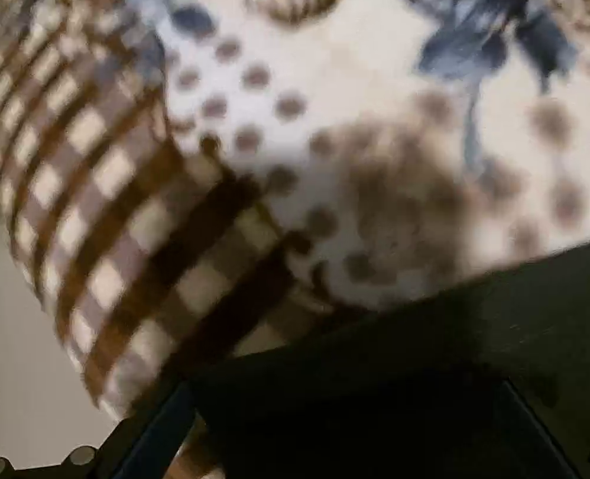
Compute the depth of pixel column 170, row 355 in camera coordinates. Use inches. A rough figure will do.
about 4 in
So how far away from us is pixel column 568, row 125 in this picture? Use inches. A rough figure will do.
about 4 in
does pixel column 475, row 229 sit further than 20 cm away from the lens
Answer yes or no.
no
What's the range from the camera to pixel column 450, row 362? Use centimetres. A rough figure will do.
about 10 cm
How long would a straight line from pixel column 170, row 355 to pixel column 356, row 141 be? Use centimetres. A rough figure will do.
about 9 cm
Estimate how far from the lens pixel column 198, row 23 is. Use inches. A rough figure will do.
about 5 in
